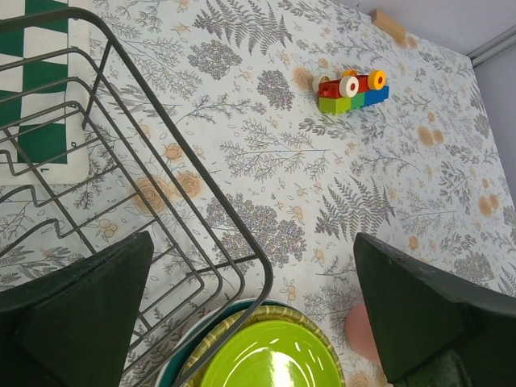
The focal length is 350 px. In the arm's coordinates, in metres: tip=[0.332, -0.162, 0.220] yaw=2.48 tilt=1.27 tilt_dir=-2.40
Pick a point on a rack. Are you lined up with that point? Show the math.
Rack: at (51, 197)
Where the gripper would land if lowered straight down: (145, 285)
Offset right in the image ≈ -0.090 m
Offset up in the image ≈ 0.070 m
Image right, in the arm's axes = (cos(yaw), sin(yaw)) = (cos(2.48), sin(2.48)) = (-0.789, 0.614)
Image up, in the arm's axes = (-sin(yaw), cos(yaw)) = (-0.614, -0.789)
Move = offset right · image right + offset up · image up = -0.090 · (-0.789, 0.614) + 0.070 · (-0.614, -0.789) = (0.028, -0.110) m
New position = tip + move = (0.332, -0.162) + (0.028, -0.110) = (0.360, -0.272) m
Length of the move = √(0.028² + (-0.110)²) = 0.114 m
Lined up (within 0.02 m)? 0.114 ≥ 0.02, so no
